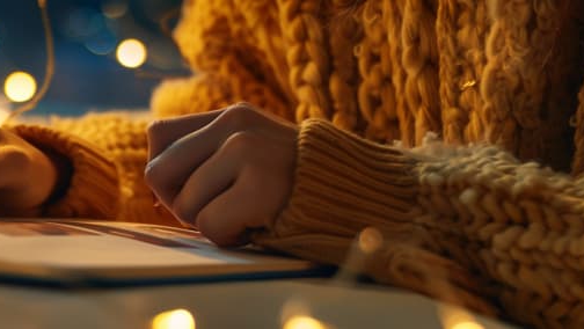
Measured from the camera, the sweater cuff @ <343, 189> is 0.899 meters away.
From the viewpoint of this photo, the spot at pixel <506, 58> is 1.006 meters away.
From the lens, the spot at pixel <482, 70> is about 1.031 meters away.
The range from the camera to the spot at pixel <571, 224> is 0.830 meters.
